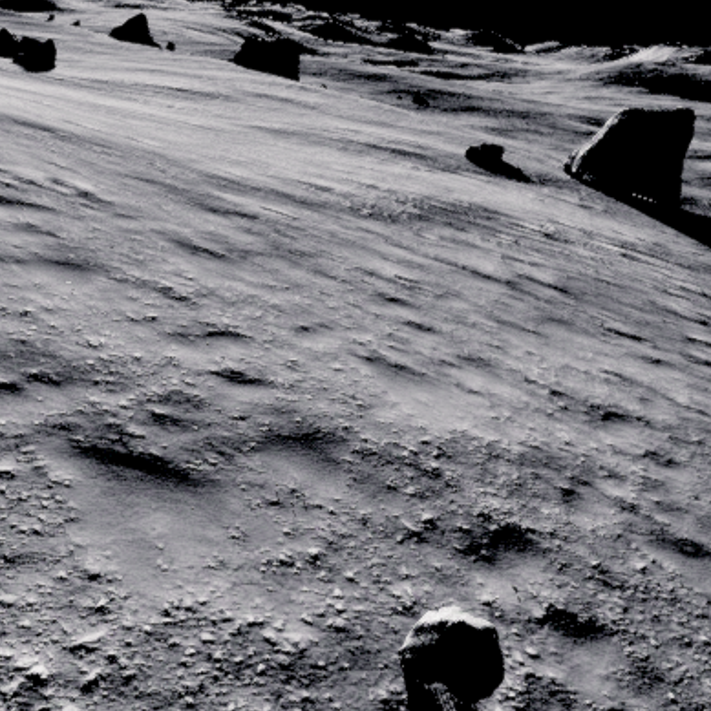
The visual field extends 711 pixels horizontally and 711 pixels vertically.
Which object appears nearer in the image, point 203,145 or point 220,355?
point 220,355

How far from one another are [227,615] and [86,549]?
1.08 meters

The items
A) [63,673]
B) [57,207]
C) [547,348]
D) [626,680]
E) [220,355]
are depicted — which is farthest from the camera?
[547,348]

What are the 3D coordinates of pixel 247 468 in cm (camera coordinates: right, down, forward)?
(-99, 106, 530)

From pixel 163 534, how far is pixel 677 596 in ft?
16.2

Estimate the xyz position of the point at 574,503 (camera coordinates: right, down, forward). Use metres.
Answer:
(2.49, 1.70, 6.52)

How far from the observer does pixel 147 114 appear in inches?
1147

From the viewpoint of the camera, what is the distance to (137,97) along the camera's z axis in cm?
3875

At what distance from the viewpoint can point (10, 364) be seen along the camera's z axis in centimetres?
540

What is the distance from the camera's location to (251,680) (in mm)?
3494

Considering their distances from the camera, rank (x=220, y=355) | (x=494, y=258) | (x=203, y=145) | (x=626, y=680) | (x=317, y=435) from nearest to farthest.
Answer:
(x=626, y=680), (x=317, y=435), (x=220, y=355), (x=494, y=258), (x=203, y=145)

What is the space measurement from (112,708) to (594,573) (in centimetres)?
447

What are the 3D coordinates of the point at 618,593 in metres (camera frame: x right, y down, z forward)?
(2.52, 2.28, 5.41)

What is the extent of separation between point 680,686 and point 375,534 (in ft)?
9.24

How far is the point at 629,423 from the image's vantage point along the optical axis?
29.2ft

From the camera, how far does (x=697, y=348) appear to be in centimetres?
1390

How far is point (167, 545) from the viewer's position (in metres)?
4.19

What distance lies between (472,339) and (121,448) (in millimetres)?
6665

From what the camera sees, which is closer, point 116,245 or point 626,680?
point 626,680

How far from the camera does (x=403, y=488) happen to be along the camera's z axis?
5786 mm

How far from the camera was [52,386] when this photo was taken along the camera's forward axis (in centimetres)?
535

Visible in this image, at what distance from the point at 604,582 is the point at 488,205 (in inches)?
847
